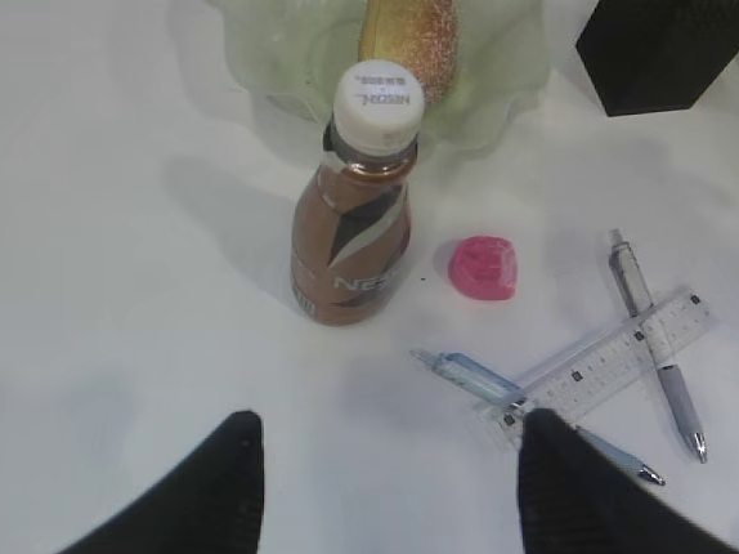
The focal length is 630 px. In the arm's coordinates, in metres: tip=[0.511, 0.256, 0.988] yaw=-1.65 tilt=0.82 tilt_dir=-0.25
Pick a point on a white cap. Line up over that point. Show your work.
White cap: pixel (377, 102)
Going straight down, the gripper lands at: (307, 538)
Gap right in the image ~ 0.006 m
Gap up in the image ~ 0.131 m
Image right, in the arm's axes = (cos(yaw), sin(yaw)) = (cos(-1.65), sin(-1.65)) = (-0.079, -0.997)
Image up, in the arm's axes = (-sin(yaw), cos(yaw)) = (0.997, -0.079)
Move = gap right * image right + gap up * image up = 0.006 * (-0.079, -0.997) + 0.131 * (0.997, -0.079) = (0.130, -0.016) m
New position = tip + move = (0.511, 0.256) + (0.130, -0.016) = (0.641, 0.240) m
Distance to move = sqrt(0.130**2 + (-0.016)**2) = 0.131 m
Lined up to begin with (within 0.02 m)? 0.131 >= 0.02, so no
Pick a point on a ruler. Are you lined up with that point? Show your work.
Ruler: pixel (587, 374)
Going straight down, the gripper lands at: (307, 538)
Gap right in the image ~ 0.153 m
Gap up in the image ~ 0.088 m
Image right, in the arm's axes = (cos(yaw), sin(yaw)) = (cos(-1.65), sin(-1.65)) = (-0.079, -0.997)
Image up, in the arm's axes = (-sin(yaw), cos(yaw)) = (0.997, -0.079)
Move = gap right * image right + gap up * image up = 0.153 * (-0.079, -0.997) + 0.088 * (0.997, -0.079) = (0.076, -0.159) m
New position = tip + move = (0.511, 0.256) + (0.076, -0.159) = (0.587, 0.097) m
Distance to move = sqrt(0.076**2 + (-0.159)**2) = 0.176 m
Lined up (within 0.02 m)? 0.176 >= 0.02, so no
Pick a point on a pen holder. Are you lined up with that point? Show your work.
Pen holder: pixel (653, 54)
Going straight down, the gripper lands at: (307, 538)
Gap right in the image ~ 0.203 m
Gap up in the image ~ 0.293 m
Image right, in the arm's axes = (cos(yaw), sin(yaw)) = (cos(-1.65), sin(-1.65)) = (-0.079, -0.997)
Image up, in the arm's axes = (-sin(yaw), cos(yaw)) = (0.997, -0.079)
Move = gap right * image right + gap up * image up = 0.203 * (-0.079, -0.997) + 0.293 * (0.997, -0.079) = (0.276, -0.226) m
New position = tip + move = (0.511, 0.256) + (0.276, -0.226) = (0.787, 0.030) m
Distance to move = sqrt(0.276**2 + (-0.226)**2) = 0.357 m
Lined up (within 0.02 m)? 0.357 >= 0.02, so no
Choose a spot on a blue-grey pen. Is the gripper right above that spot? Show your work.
Blue-grey pen: pixel (625, 264)
Going straight down, the gripper lands at: (307, 538)
Gap right in the image ~ 0.191 m
Gap up in the image ~ 0.164 m
Image right, in the arm's axes = (cos(yaw), sin(yaw)) = (cos(-1.65), sin(-1.65)) = (-0.079, -0.997)
Image up, in the arm's axes = (-sin(yaw), cos(yaw)) = (0.997, -0.079)
Move = gap right * image right + gap up * image up = 0.191 * (-0.079, -0.997) + 0.164 * (0.997, -0.079) = (0.148, -0.203) m
New position = tip + move = (0.511, 0.256) + (0.148, -0.203) = (0.659, 0.053) m
Distance to move = sqrt(0.148**2 + (-0.203)**2) = 0.251 m
Lined up (within 0.02 m)? 0.251 >= 0.02, so no
